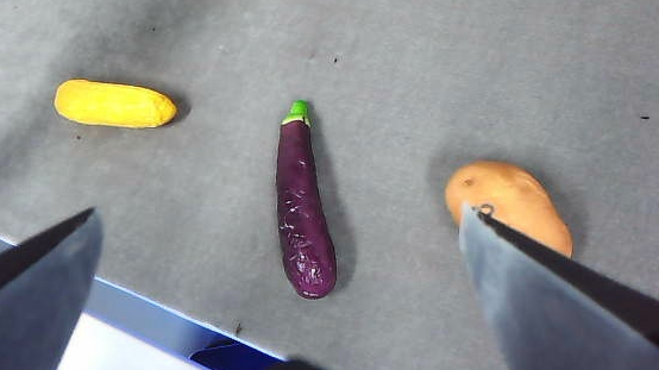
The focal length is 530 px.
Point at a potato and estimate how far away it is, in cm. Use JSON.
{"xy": [507, 204], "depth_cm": 35.2}
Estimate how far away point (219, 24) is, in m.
0.559
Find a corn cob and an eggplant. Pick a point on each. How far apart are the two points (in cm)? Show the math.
Corn cob: at (114, 102), depth ~ 50.5 cm
Eggplant: at (302, 208), depth ~ 41.1 cm
Gap across the image ~ 19.3 cm
Depth gap = 50.5 - 41.1 = 9.4 cm
Straight-line distance = sqrt(gap across the image**2 + depth gap**2) = sqrt(19.3**2 + 9.4**2) = 21.5 cm
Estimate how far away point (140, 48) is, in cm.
57.7
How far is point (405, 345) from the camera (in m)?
0.388
